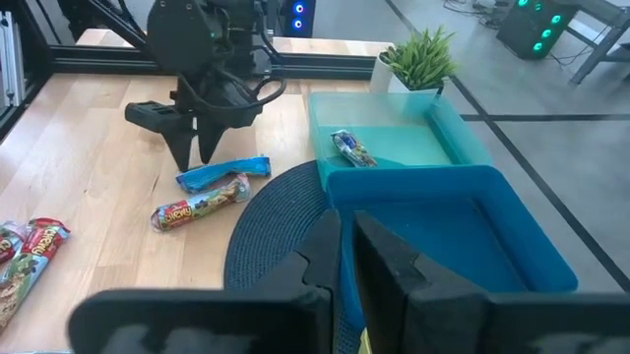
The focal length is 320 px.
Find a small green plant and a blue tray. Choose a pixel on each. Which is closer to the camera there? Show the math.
Small green plant: at (420, 64), depth ≈ 56.3 cm
Blue tray: at (451, 206), depth ≈ 49.7 cm
Comparison: 49.7 < 56.3
Answer: blue tray
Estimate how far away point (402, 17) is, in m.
3.81
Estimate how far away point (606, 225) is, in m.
1.80
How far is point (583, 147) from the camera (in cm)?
235.3
